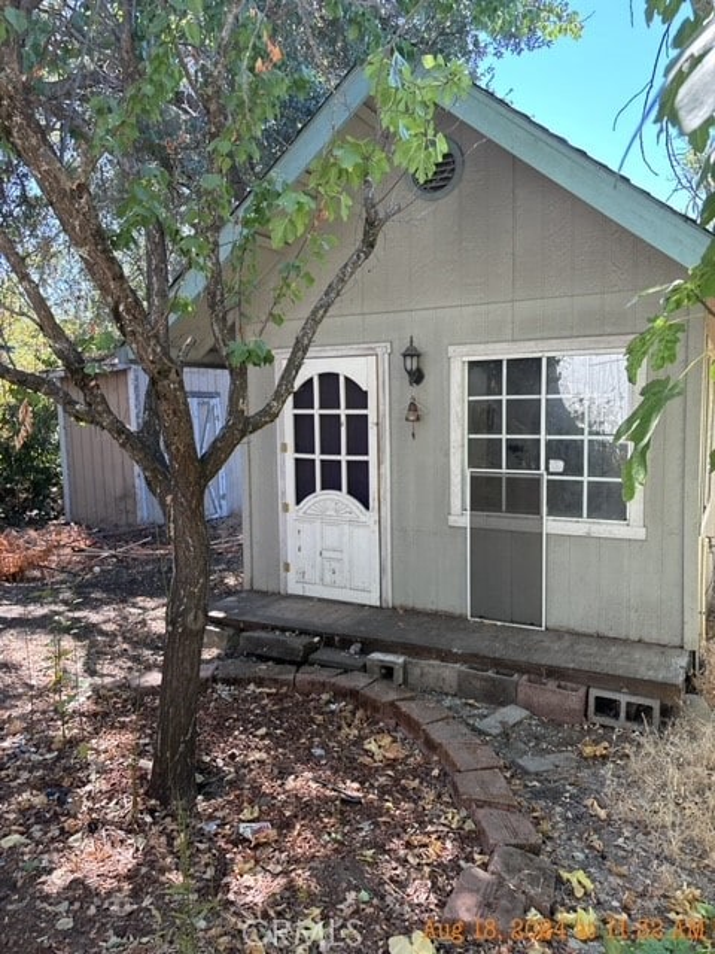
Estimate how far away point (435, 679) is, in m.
4.781
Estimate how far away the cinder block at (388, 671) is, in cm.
483.2
